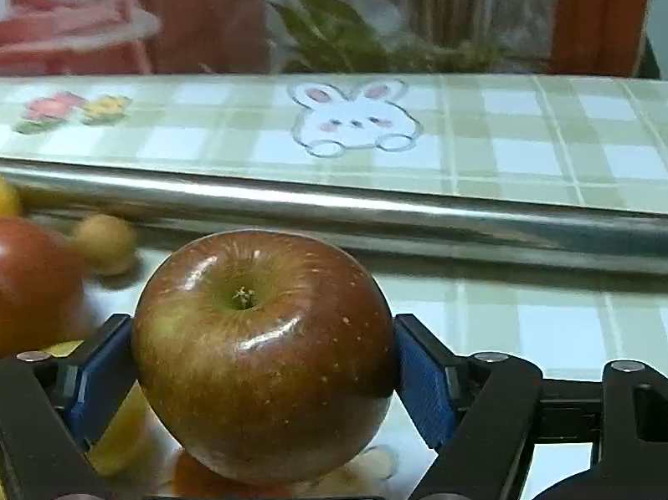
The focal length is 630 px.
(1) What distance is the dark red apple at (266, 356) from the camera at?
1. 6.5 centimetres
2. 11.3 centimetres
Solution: 2
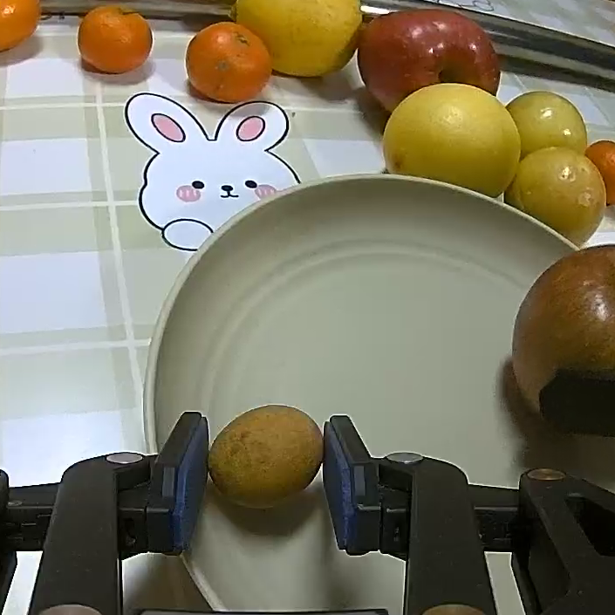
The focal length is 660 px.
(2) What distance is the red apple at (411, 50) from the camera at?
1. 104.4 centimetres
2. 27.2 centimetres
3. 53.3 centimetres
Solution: 2
